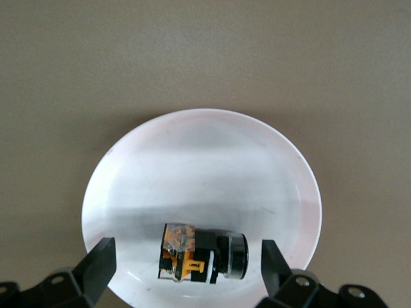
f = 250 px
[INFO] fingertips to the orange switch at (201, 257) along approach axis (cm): 1.7
